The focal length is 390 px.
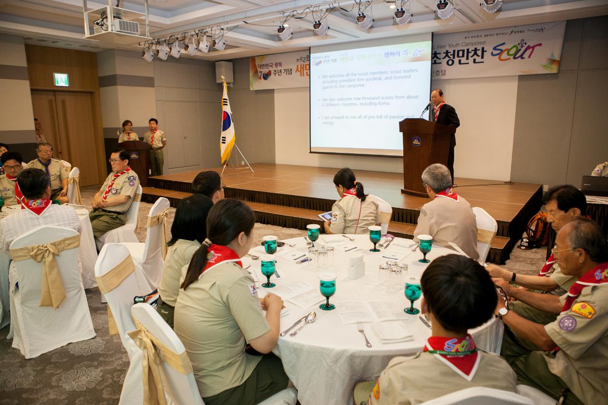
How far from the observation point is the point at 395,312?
1.63 m

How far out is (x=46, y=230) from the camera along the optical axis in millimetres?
2484

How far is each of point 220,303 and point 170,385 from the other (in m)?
0.36

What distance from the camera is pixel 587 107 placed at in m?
6.11

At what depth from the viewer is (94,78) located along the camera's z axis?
862 centimetres

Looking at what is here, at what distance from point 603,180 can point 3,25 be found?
8.59 meters

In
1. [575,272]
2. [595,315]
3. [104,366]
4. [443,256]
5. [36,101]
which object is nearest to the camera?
[443,256]

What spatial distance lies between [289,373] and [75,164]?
28.6ft

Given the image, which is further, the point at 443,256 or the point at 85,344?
the point at 85,344

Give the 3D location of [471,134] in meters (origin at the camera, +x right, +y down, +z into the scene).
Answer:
(3.04, -1.24, 7.14)

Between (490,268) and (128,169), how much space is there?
11.3 feet

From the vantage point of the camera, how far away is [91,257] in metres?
3.58

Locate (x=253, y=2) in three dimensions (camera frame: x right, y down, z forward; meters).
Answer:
(-0.71, -2.82, 5.56)

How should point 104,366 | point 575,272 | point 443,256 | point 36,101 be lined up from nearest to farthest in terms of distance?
1. point 443,256
2. point 575,272
3. point 104,366
4. point 36,101

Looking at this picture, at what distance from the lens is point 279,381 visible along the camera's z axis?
5.22 ft

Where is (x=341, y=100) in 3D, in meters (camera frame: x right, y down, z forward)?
(0.78, -2.11, 8.14)

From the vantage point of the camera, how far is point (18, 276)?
250cm

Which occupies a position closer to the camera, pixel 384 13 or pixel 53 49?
pixel 384 13

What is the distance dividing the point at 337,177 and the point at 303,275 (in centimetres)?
116

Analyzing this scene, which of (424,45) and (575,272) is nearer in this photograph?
(575,272)

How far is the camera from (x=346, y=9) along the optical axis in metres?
6.21

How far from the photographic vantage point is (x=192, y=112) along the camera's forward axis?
32.6ft

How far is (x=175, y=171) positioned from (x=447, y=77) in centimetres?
646
